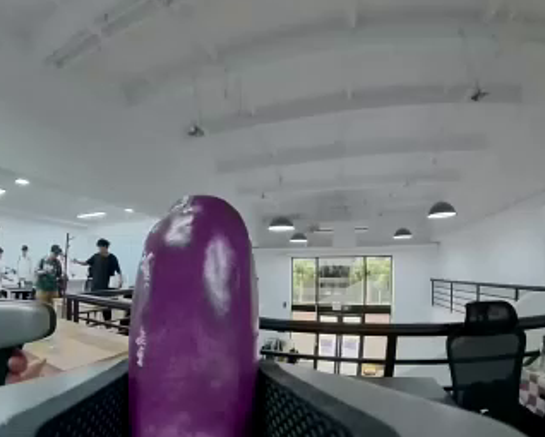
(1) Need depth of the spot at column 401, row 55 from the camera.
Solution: 308.2 cm
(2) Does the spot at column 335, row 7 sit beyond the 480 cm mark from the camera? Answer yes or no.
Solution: no
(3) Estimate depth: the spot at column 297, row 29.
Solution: 261.4 cm
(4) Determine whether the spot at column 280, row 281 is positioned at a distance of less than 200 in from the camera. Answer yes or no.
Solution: no
